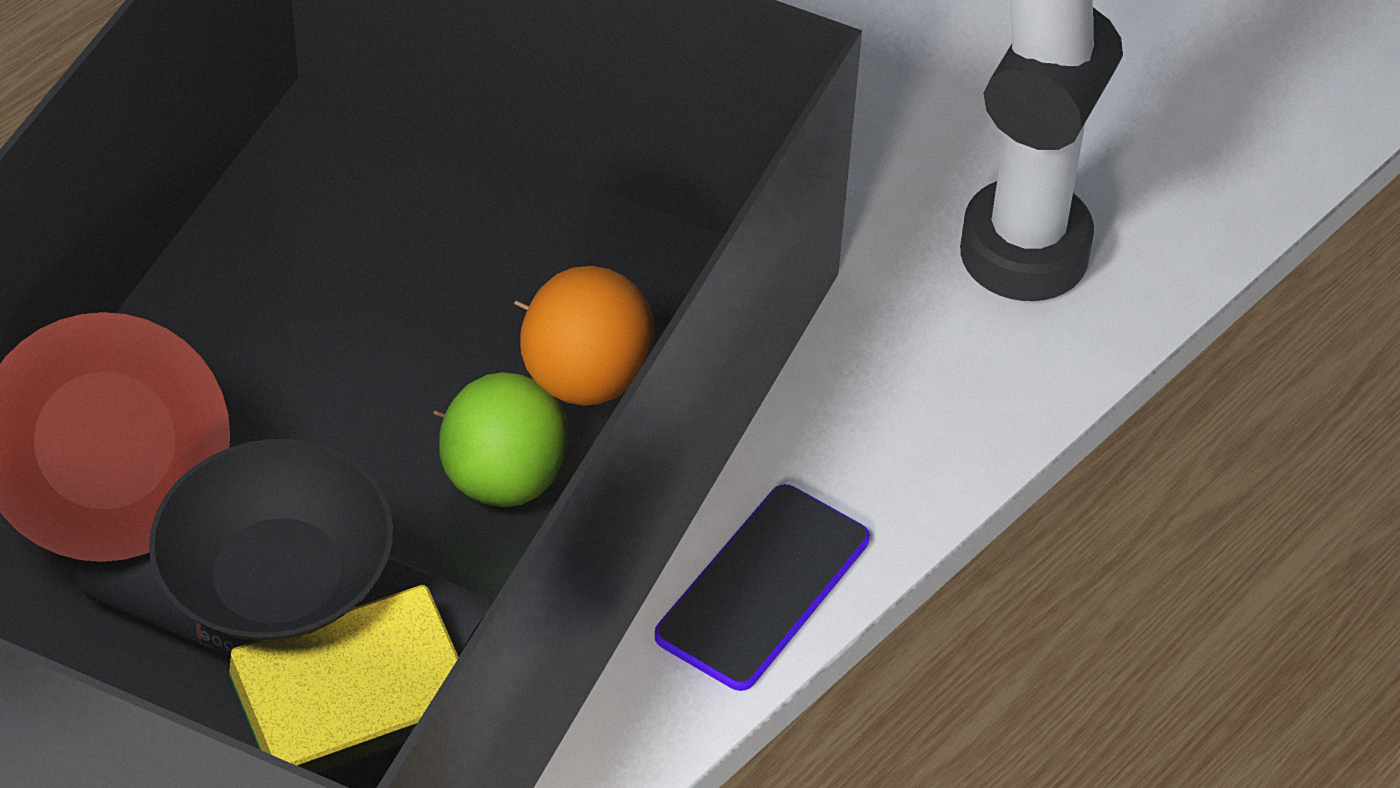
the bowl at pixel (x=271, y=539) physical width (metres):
0.13
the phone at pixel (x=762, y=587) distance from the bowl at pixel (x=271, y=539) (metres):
0.31
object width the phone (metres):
0.07
